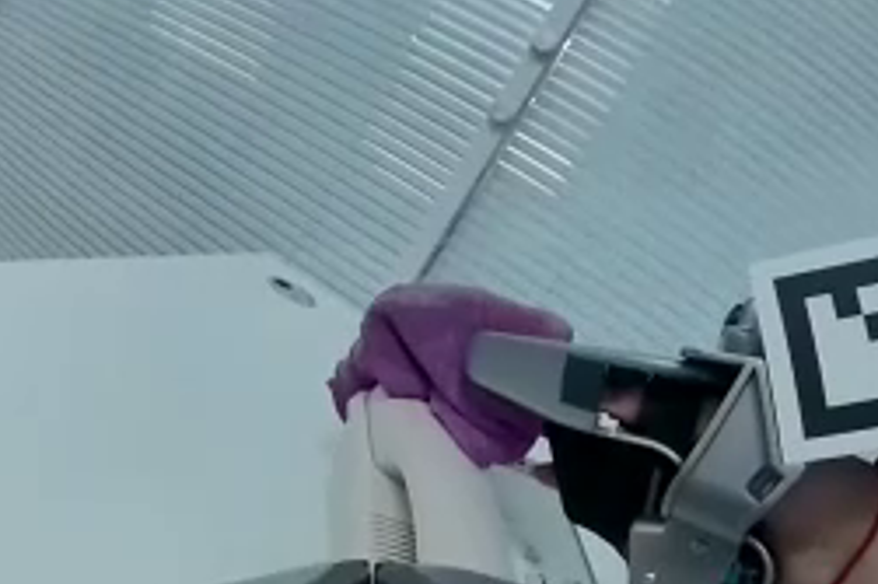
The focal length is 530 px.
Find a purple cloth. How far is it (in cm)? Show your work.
Location: (418, 337)
Edge pixels: (433, 411), (474, 289)
Size in the image = sqrt((474 - 433)**2 + (411 - 289)**2) = 129 px
Actual size ~ 6.4 cm
Depth = focal length * actual size / size in the image = 530 * 6.4 / 129 = 26.3 cm
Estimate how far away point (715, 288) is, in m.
0.62
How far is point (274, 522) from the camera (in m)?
0.27
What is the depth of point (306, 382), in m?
0.45
